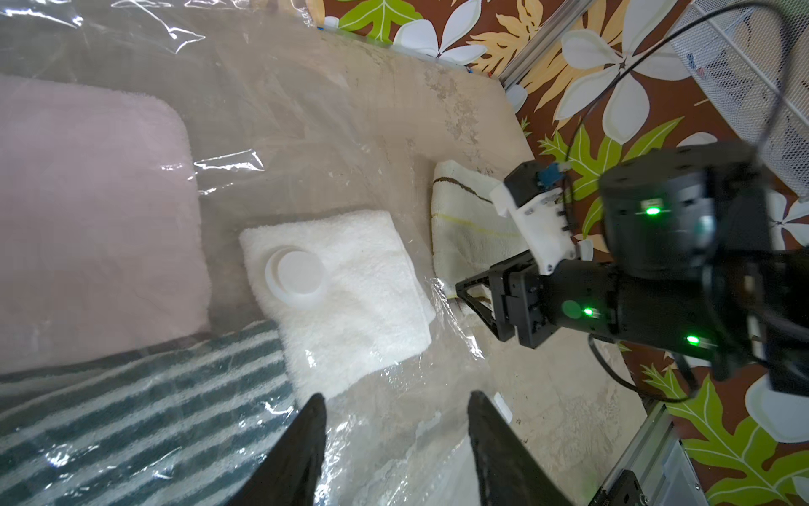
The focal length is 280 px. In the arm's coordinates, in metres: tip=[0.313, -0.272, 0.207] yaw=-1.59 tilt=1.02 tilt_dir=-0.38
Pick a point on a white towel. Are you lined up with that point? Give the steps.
White towel: pixel (366, 329)
Going straight down, the gripper lands at: (290, 402)
Gap right in the picture: about 0.050 m
Gap up in the picture: about 0.056 m
Picture right, in the arm's axes = (cos(yaw), sin(yaw)) = (cos(-1.59), sin(-1.59)) = (-0.019, -1.000)
Picture up, in the arm's axes = (-sin(yaw), cos(yaw)) = (1.000, -0.019)
Move = gap right * picture right + gap up * picture up = 0.050 * (-0.019, -1.000) + 0.056 * (1.000, -0.019) = (0.055, -0.051) m
Target = tip + move = (0.313, -0.272) + (0.055, -0.051) = (0.368, -0.323) m
Length of the move = sqrt(0.055^2 + (-0.051)^2) = 0.075 m
Lined up (within 0.02 m)? 0.075 >= 0.02, so no
